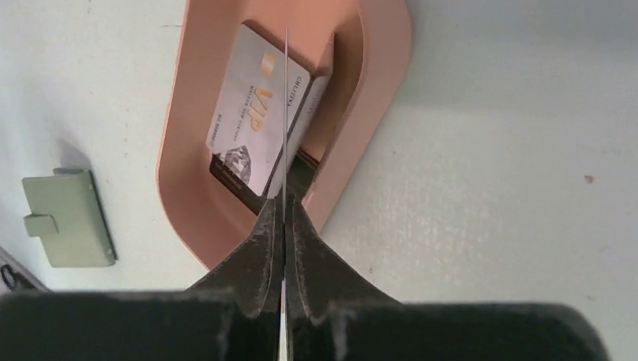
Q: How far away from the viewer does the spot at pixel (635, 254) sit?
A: Around 16.5 centimeters.
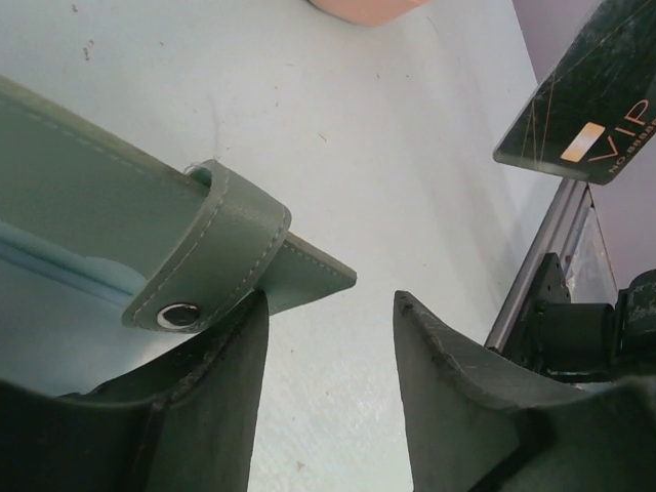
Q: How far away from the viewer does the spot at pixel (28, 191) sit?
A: Around 8.7 centimeters.
